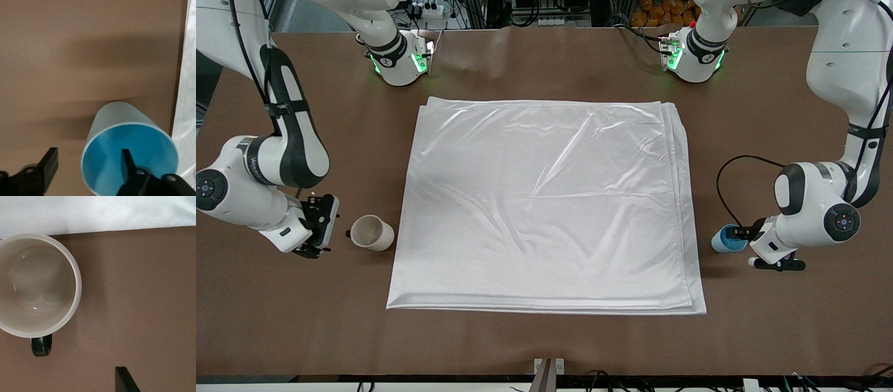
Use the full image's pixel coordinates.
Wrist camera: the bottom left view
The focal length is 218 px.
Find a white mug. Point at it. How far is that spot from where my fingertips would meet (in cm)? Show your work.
Where the fingertips would meet: at (51, 370), depth ≈ 16.4 cm
White mug: at (29, 283), depth ≈ 27.9 cm
Ahead = object depth - fingertip depth = 27.9 - 16.4 = 11.5 cm
Right of the fingertips ≈ -3.7 cm
Down from the fingertips ≈ -7.0 cm
Total distance = √(ahead² + right² + down²) = √(11.5² + (-3.7)² + (-7.0)²) = 14.0 cm
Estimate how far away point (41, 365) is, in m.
0.291
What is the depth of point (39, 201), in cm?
26.7
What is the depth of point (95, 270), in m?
0.274
